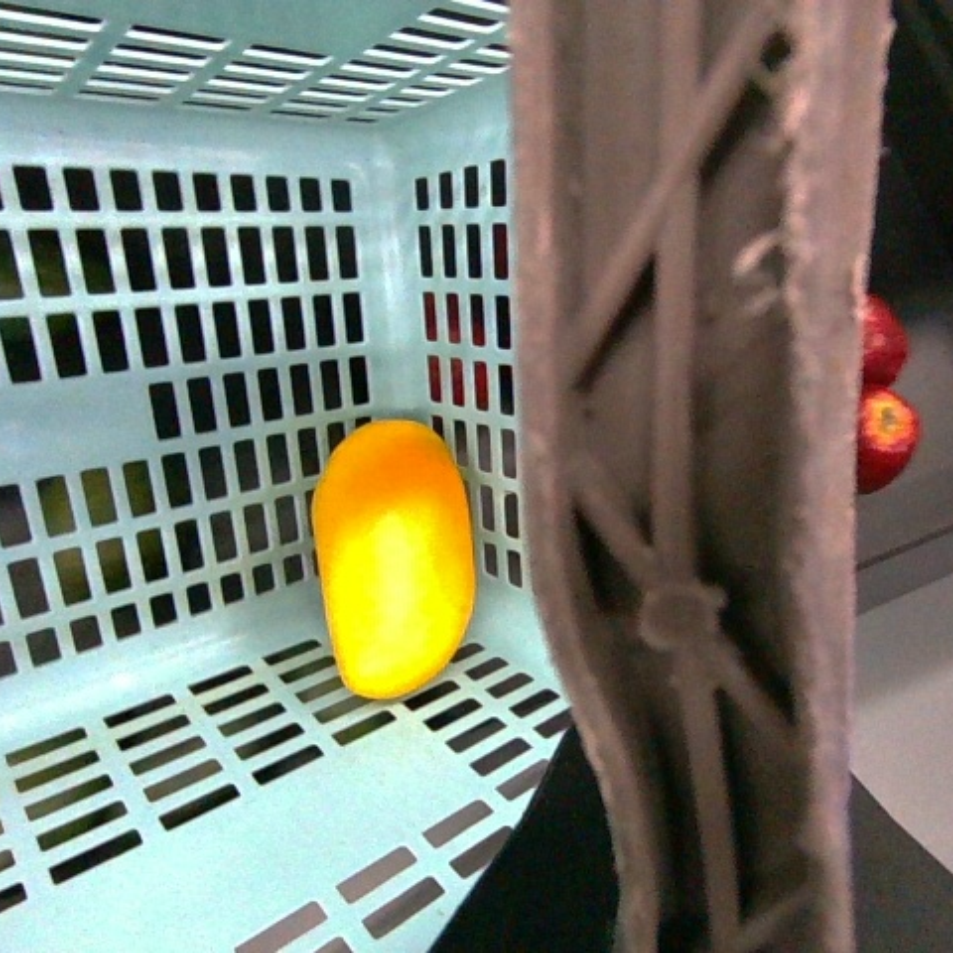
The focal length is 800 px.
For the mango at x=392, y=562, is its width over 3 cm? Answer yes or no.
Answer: Yes
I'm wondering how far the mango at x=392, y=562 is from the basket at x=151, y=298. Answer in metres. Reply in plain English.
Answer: Taking depth into account, the basket at x=151, y=298 and the mango at x=392, y=562 are 0.126 m apart.
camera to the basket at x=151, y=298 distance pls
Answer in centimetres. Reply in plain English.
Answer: Seen from the camera, the basket at x=151, y=298 lies at a depth of 27.8 cm.
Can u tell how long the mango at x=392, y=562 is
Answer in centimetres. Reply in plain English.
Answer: The longest side of the mango at x=392, y=562 is approximately 10.5 cm.
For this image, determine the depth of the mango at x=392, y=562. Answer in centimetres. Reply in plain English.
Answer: From the viewpoint of this photo, the mango at x=392, y=562 is 29.3 cm away.
